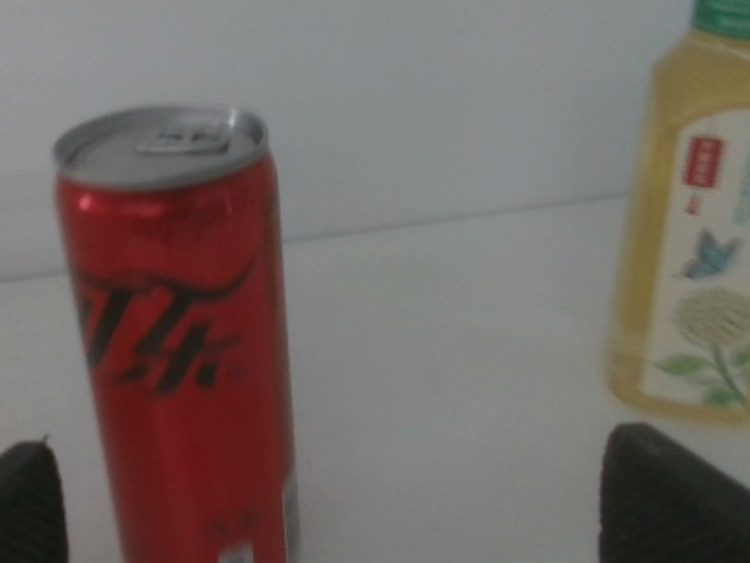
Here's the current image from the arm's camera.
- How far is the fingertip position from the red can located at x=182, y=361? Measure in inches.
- About 4.0 inches.
